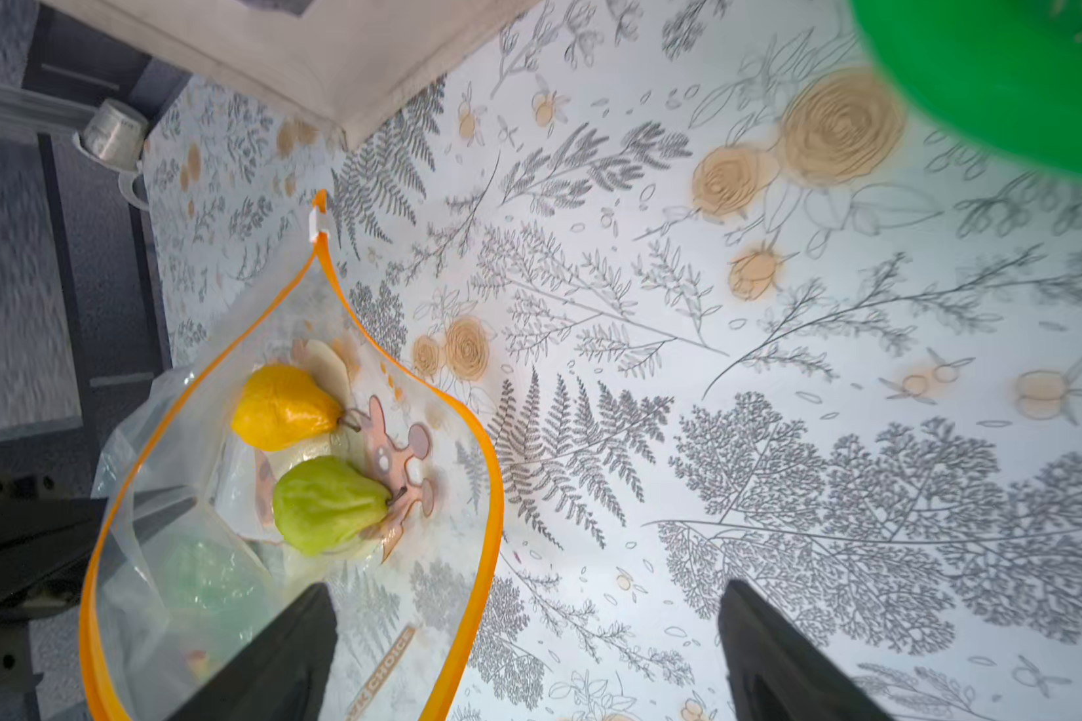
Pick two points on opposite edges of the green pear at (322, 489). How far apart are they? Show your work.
Actual size ~ 6.5 cm
Opposite edges: (308, 460), (348, 541)
Apparent size = sqrt((348 - 308)**2 + (541 - 460)**2) = 90 px
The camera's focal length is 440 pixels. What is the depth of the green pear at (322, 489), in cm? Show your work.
Distance from the camera = focal length * actual size / apparent size = 440 * 6.5 / 90 = 31.8 cm
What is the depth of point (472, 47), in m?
0.26
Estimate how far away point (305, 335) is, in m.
0.41
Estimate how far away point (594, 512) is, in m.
0.25
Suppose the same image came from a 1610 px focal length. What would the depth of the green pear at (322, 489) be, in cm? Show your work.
Distance from the camera = focal length * actual size / apparent size = 1610 * 6.5 / 90 = 116.3 cm
